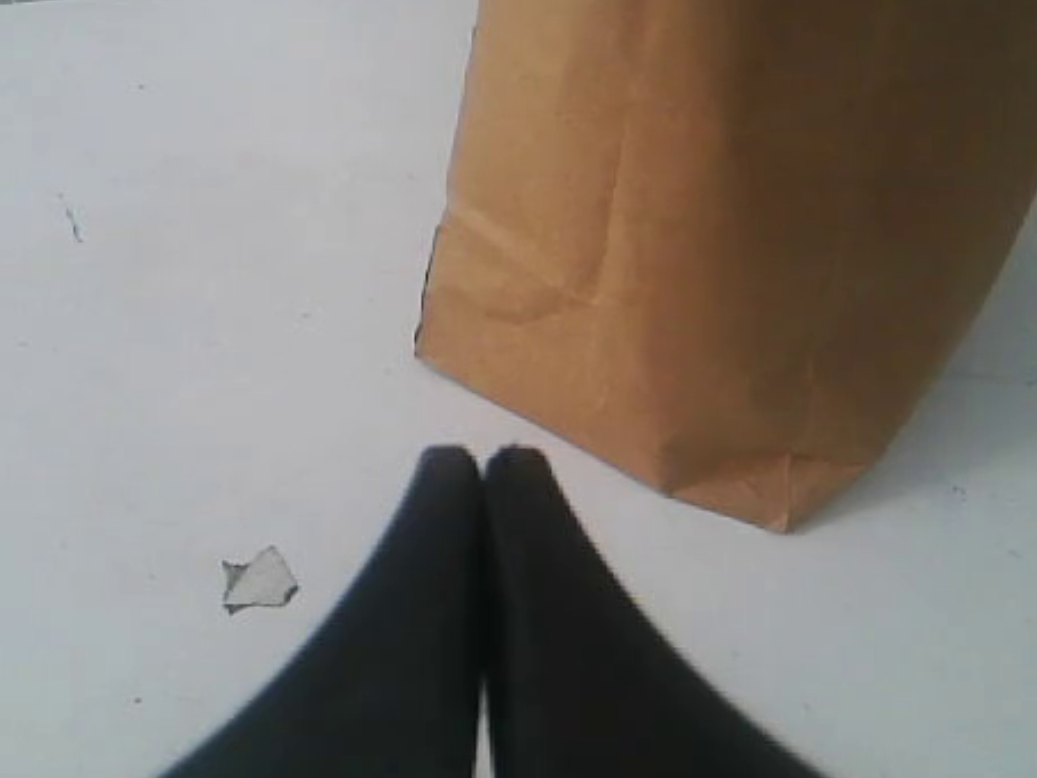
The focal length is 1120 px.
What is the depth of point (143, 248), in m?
0.457
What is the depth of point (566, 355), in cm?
34.5
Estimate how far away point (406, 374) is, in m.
0.395
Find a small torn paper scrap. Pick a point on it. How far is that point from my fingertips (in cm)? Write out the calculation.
Where the fingertips would meet: at (483, 528), depth ≈ 12.0 cm
Small torn paper scrap: at (259, 582), depth ≈ 31.4 cm
Forward = object depth − fingertip depth = 31.4 − 12.0 = 19.4 cm
Right of the fingertips ≈ -5.9 cm
Down from the fingertips ≈ 6.7 cm
Straight-line distance = √(forward² + right² + down²) = √(19.4² + (-5.9)² + 6.7²) = 21.4 cm
